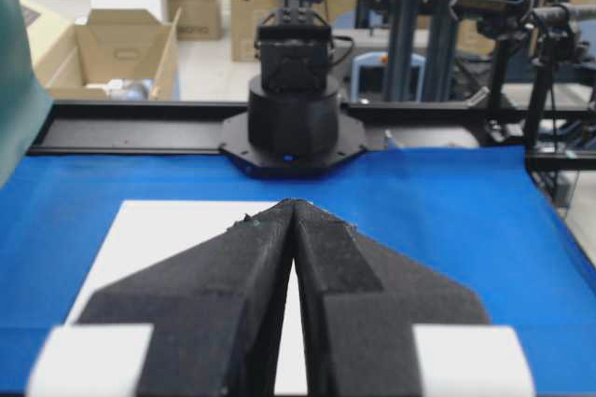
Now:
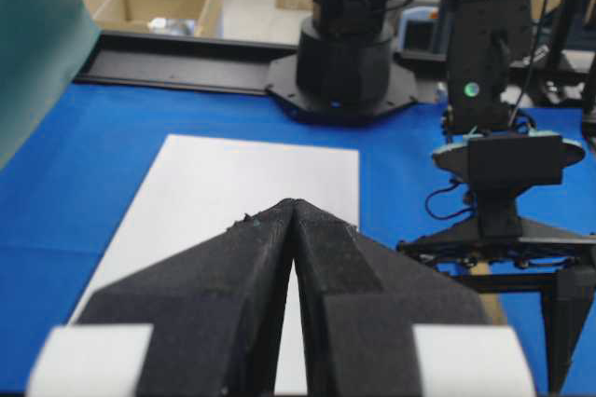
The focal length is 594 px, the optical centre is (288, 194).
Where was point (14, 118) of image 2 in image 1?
out of view
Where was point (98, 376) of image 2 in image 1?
on the gripper
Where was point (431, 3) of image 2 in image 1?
[380, 48]
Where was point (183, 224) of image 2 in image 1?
hidden
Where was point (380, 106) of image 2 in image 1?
[331, 157]
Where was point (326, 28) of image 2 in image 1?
[270, 87]
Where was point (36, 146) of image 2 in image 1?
out of view
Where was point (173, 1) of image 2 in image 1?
[129, 62]
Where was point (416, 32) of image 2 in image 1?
[369, 76]
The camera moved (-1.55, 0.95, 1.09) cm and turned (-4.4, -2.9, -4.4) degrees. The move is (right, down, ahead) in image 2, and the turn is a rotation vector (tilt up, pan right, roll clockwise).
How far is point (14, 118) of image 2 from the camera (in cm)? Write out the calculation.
Same point in image 1: out of view, so can't triangulate
Depth ~ 65.1 cm
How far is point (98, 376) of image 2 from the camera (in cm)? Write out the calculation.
Same point in image 1: it moves with the camera, so can't triangulate
Depth ~ 6.3 cm
